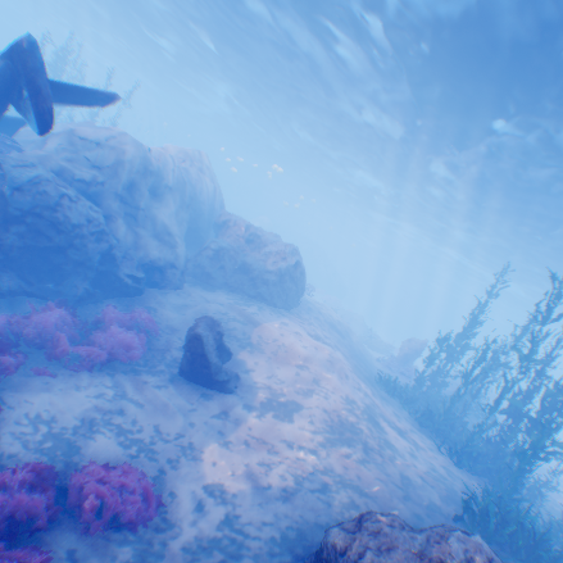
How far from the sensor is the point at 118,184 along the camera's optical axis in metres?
15.1

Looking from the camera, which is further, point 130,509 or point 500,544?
point 500,544

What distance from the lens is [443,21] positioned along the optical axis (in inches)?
578

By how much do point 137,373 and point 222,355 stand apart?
247 centimetres

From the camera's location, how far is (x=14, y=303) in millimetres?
11660

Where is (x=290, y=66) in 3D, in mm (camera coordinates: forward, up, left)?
(25132, 12448, -613)

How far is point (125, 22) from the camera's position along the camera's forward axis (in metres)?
35.8

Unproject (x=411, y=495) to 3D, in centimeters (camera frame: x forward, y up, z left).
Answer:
(887, -492, -297)

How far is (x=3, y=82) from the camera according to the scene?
32.5 ft

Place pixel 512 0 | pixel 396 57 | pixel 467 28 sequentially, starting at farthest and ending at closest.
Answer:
pixel 396 57, pixel 467 28, pixel 512 0

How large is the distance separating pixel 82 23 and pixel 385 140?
116 feet

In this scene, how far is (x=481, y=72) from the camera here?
15.9 meters

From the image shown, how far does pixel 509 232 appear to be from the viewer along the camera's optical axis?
29.6m

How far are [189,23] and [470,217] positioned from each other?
77.6 feet

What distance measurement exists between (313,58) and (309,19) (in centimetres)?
316

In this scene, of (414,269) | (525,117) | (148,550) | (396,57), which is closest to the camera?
(148,550)

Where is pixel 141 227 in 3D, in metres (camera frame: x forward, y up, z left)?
(15.72, 1.91, 5.14)

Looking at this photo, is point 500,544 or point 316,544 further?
point 500,544

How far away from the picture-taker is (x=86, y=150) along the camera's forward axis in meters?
15.4

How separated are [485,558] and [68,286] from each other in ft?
41.1

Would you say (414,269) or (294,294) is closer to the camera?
(294,294)

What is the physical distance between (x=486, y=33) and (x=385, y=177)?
20.4 meters

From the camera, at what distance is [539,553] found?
772 centimetres
